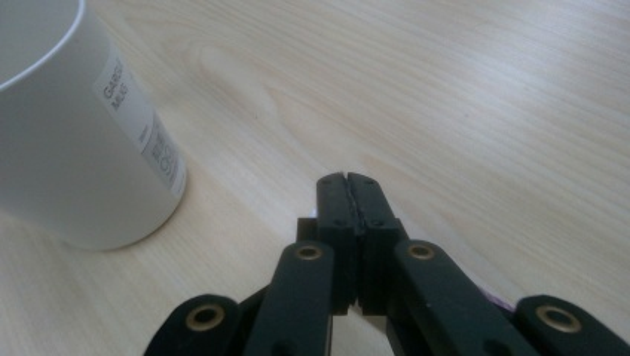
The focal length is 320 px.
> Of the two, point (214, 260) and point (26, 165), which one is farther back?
point (214, 260)
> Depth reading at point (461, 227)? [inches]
6.3in
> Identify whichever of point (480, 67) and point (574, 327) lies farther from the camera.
point (480, 67)
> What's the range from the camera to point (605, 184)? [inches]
6.5in
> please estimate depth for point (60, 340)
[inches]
5.7in
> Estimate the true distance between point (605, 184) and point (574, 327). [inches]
6.1in
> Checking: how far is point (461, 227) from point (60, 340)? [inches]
7.7in
